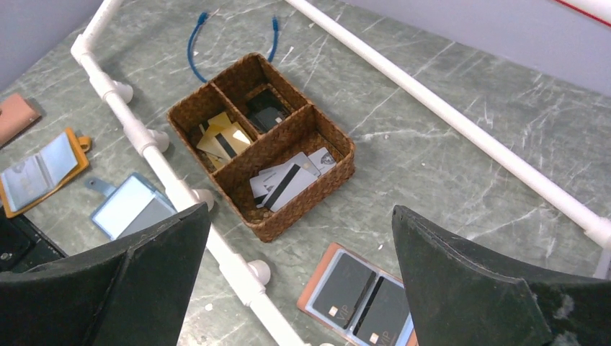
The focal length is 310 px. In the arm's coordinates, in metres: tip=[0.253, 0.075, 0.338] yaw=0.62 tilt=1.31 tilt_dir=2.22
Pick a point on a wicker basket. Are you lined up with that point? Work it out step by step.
Wicker basket: at (306, 132)
Going straight down, the gripper lands at: (332, 280)
Gap right in the picture ≈ -0.038 m
Gap up in the picture ≈ 0.240 m
Picture right, in the arm's axes = (cos(yaw), sin(yaw)) = (cos(0.62), sin(0.62)) = (0.814, 0.581)
Picture up, in the arm's axes = (-sin(yaw), cos(yaw)) = (-0.581, 0.814)
Move = gap right · picture right + gap up · picture up = -0.038 · (0.814, 0.581) + 0.240 · (-0.581, 0.814) = (-0.170, 0.173) m
Target = tip + move = (0.253, 0.075) + (-0.170, 0.173) = (0.083, 0.248) m
Distance to move = √((-0.170)² + 0.173²) = 0.243 m
Lined up (within 0.02 m)? 0.243 ≥ 0.02, so no
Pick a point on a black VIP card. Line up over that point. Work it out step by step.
Black VIP card: at (349, 282)
Going straight down, the gripper lands at: (332, 280)
Gap right in the picture ≈ 0.023 m
Gap up in the picture ≈ -0.004 m
Picture right, in the arm's axes = (cos(yaw), sin(yaw)) = (cos(0.62), sin(0.62)) = (0.814, 0.581)
Picture up, in the arm's axes = (-sin(yaw), cos(yaw)) = (-0.581, 0.814)
Move = gap right · picture right + gap up · picture up = 0.023 · (0.814, 0.581) + (-0.004) · (-0.581, 0.814) = (0.021, 0.010) m
Target = tip + move = (0.253, 0.075) + (0.021, 0.010) = (0.274, 0.085) m
Distance to move = √(0.021² + 0.010²) = 0.023 m
Already lined up (within 0.02 m)? 0.023 ≥ 0.02, so no
